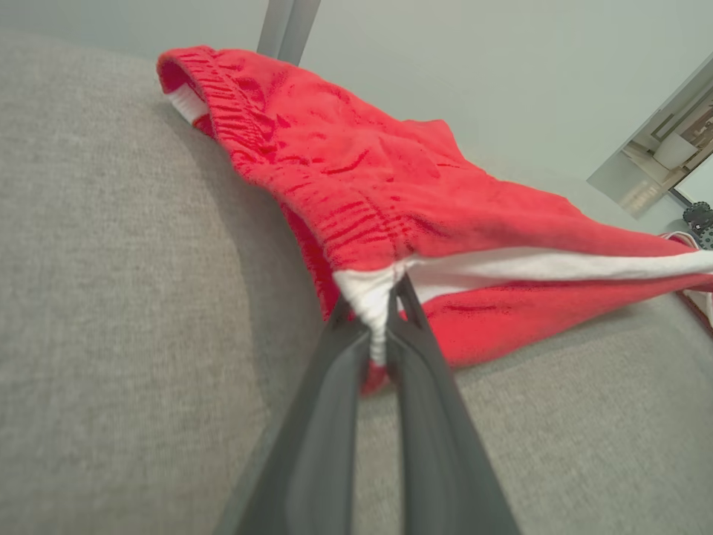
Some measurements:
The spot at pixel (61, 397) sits 9.0 cm from the camera.
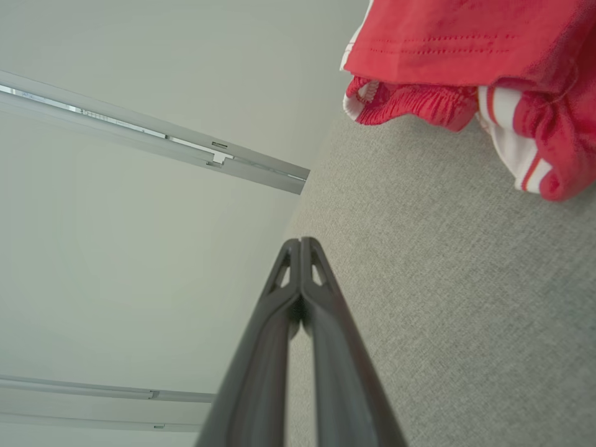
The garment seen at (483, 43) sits 12.0 cm from the camera.
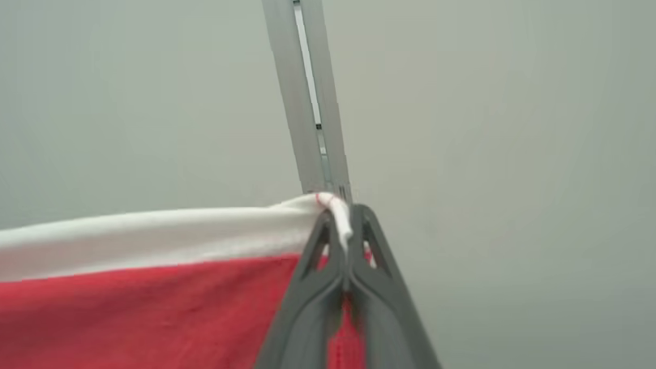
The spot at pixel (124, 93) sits 65.5 cm from the camera.
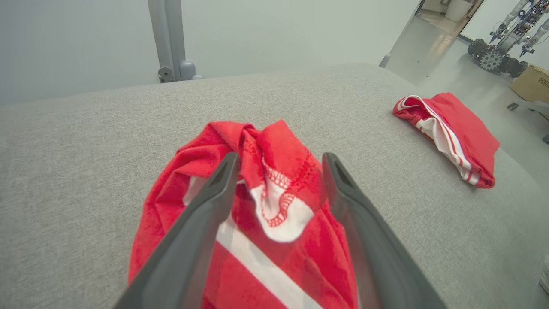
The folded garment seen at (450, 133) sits 30.0 cm from the camera.
